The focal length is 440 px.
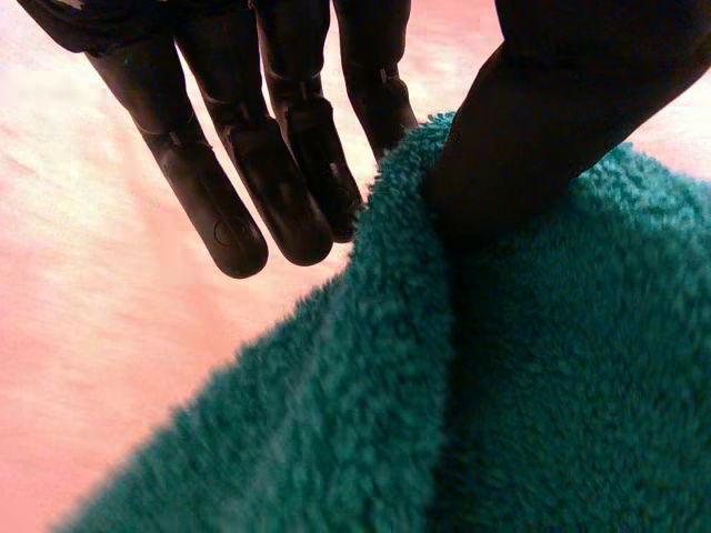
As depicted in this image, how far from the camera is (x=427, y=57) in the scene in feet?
3.199

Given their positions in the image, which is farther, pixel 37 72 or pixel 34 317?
pixel 37 72

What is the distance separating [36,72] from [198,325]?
44.0cm

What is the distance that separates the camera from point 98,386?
1.601ft

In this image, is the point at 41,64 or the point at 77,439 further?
the point at 41,64

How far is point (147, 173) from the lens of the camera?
2.042ft

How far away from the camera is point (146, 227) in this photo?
590mm

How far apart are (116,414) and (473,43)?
3.172 ft

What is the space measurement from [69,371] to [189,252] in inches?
7.97

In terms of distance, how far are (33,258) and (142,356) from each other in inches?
6.90

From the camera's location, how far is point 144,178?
62.0cm

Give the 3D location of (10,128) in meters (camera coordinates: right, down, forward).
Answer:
(-0.455, -0.187, 0.568)

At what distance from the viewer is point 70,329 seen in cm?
50.1

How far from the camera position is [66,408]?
1.532 feet

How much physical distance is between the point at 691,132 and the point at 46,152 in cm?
134.3

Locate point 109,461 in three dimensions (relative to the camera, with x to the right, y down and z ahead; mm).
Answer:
(-265, 205, 463)

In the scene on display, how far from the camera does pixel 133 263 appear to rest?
1.846ft

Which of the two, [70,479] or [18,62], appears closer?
[70,479]

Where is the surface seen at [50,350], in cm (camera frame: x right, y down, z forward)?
(-34.2, 9.0, 48.3)

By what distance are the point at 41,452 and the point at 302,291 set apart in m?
0.354

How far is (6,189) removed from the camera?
1.755ft
